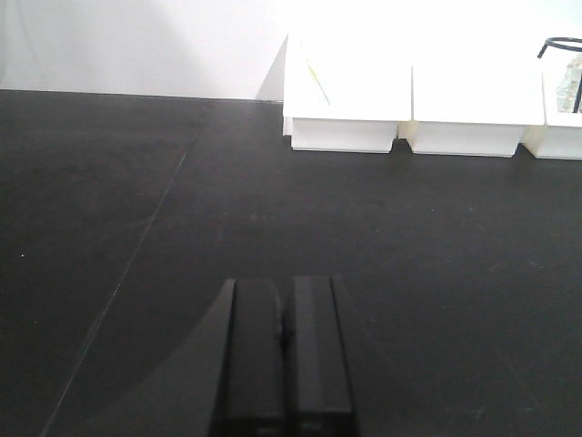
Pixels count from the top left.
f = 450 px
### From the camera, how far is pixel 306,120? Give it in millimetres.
I'd estimate 562 millimeters.

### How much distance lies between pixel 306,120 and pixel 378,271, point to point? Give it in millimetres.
247 millimeters

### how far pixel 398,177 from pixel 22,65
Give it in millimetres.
Around 646 millimeters.

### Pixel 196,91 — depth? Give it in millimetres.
Roughly 769 millimeters from the viewpoint.

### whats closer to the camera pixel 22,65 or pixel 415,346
That's pixel 415,346.

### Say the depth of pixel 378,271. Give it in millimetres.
Approximately 380 millimeters.

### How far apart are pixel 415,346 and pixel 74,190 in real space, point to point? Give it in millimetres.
376 millimeters

